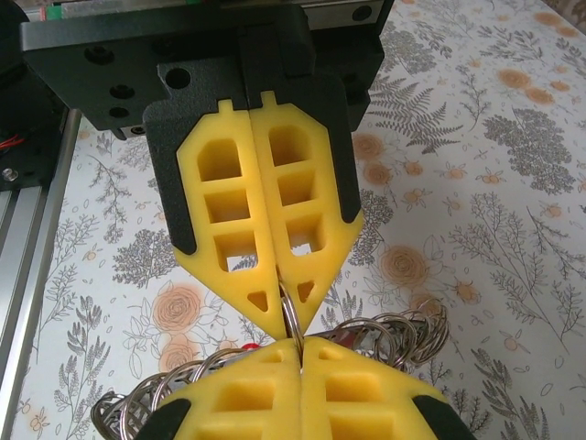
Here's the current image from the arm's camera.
How far does the camera sit from the spot at pixel x=420, y=114 in millimetres? Leave out the unit.
424
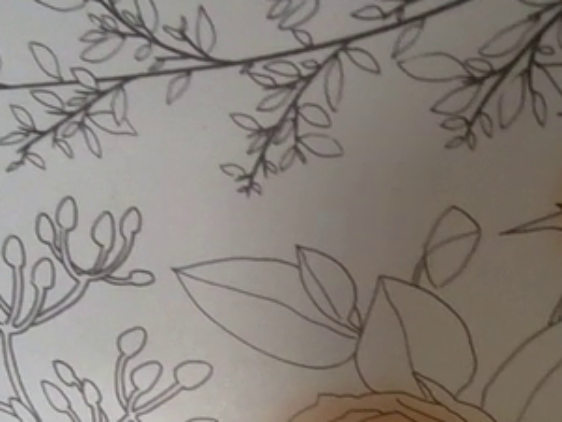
How far does the camera sit from the spot at pixel x=68, y=124 in millimetres? Leave out the unit.
97
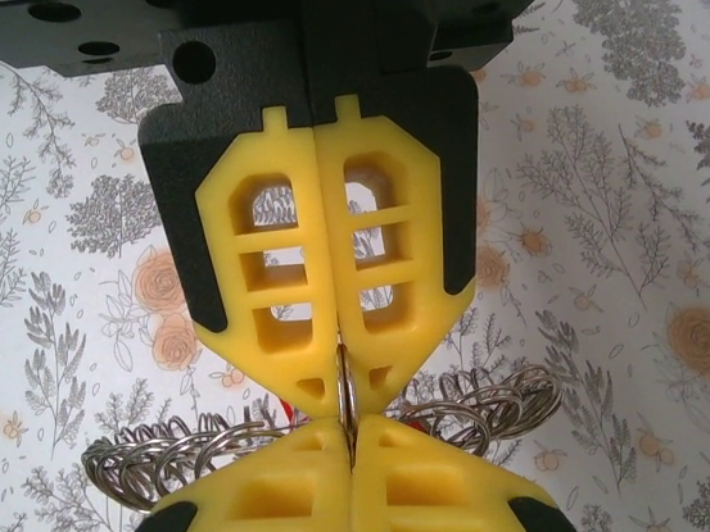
How far does the camera sit from the spot at pixel x=75, y=365 in millimetres? Leave out the unit.
294
